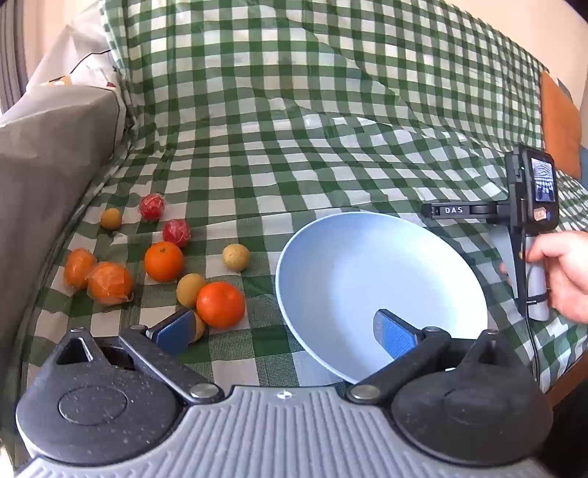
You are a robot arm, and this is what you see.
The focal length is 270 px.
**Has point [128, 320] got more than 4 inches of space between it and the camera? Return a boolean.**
true

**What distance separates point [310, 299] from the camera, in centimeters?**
23.1 centimeters

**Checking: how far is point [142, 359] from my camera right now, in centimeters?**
7.1 centimeters

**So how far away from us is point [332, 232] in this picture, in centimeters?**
28.3 centimeters

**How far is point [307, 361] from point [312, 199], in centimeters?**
22.3 centimeters

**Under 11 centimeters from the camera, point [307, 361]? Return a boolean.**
false

